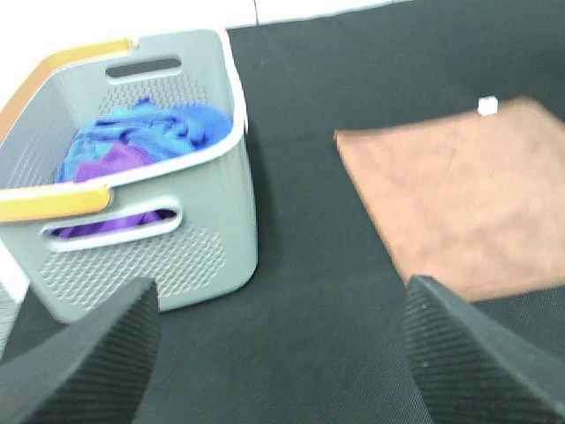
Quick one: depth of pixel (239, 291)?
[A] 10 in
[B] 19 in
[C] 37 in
B
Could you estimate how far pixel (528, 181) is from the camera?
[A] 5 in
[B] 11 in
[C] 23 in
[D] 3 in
C
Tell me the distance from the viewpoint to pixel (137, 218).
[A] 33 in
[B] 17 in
B
